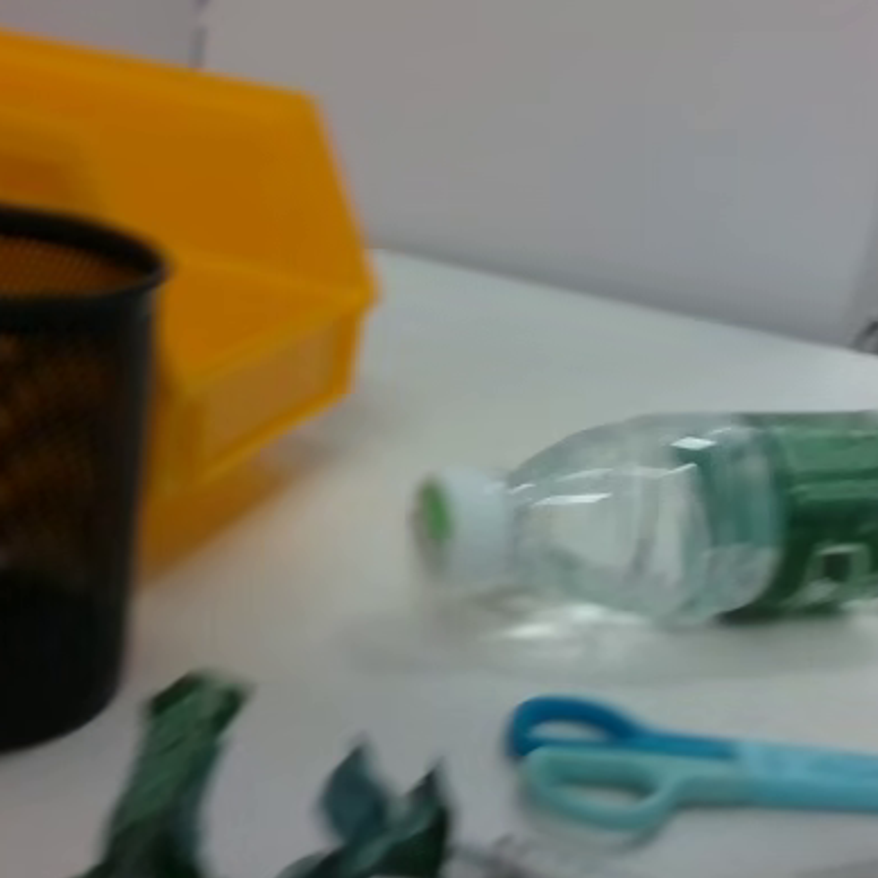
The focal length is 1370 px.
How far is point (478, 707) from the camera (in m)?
0.35
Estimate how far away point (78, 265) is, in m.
0.33
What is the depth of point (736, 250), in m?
0.76
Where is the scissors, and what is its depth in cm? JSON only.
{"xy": [673, 772], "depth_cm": 31.6}
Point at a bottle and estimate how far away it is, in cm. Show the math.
Pixel: (673, 519)
Endpoints: (698, 414), (700, 618)
Apparent span = √((700 - 698)² + (618 - 414)²) = 204 px
Actual span ≈ 5.8 cm
Depth = focal length × actual span / apparent span = 1370 × 5.8 / 204 = 39.0 cm
